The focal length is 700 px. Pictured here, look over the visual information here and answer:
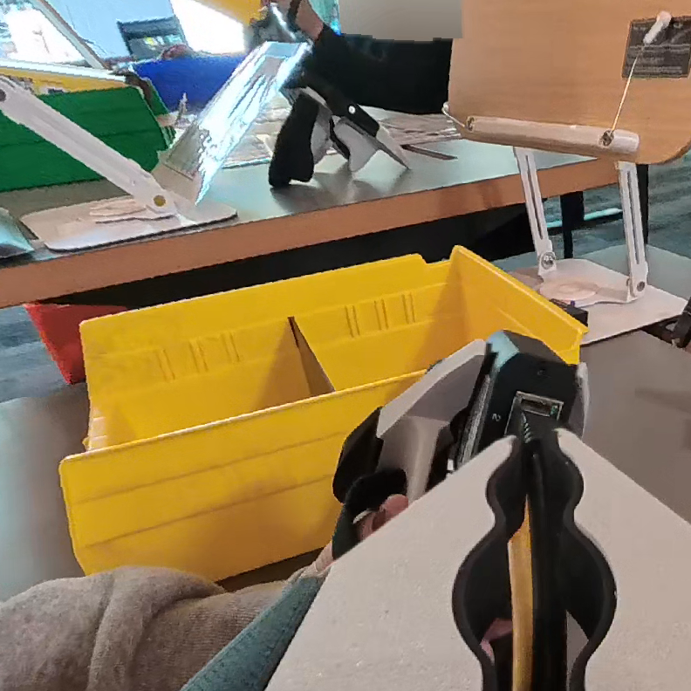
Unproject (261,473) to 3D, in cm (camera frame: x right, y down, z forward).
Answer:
(-4.2, 7.1, 39.3)

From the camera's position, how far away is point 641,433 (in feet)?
1.553

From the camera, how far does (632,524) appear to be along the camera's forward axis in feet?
0.311

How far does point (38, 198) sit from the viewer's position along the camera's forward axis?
104.5 cm

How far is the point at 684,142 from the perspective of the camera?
1.777ft

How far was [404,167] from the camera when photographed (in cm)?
95.4

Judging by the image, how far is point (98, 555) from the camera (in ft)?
1.275

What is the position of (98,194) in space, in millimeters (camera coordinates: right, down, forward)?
(-276, -162, 1024)

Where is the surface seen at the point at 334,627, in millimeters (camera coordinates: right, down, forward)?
(-2, 35, 86)

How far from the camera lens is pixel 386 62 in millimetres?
1708

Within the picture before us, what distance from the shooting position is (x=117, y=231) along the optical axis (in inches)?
30.24

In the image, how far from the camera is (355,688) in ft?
0.246
